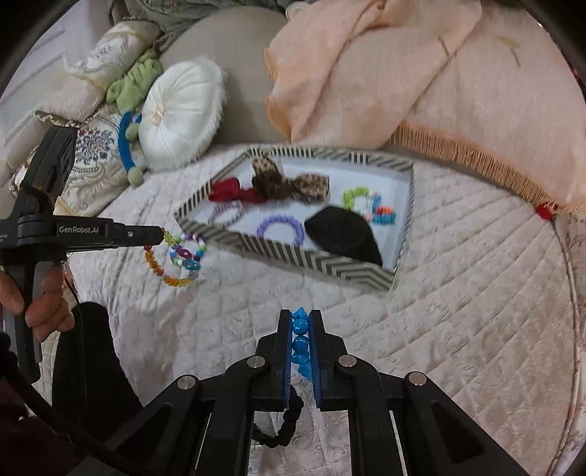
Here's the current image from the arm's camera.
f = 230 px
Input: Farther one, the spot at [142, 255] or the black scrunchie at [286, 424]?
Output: The spot at [142, 255].
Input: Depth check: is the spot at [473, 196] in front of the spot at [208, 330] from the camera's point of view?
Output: No.
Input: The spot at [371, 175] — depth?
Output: 0.352 m.
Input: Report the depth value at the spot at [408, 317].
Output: 0.195 m.
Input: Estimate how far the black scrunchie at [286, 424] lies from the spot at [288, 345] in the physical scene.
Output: 0.101 m.
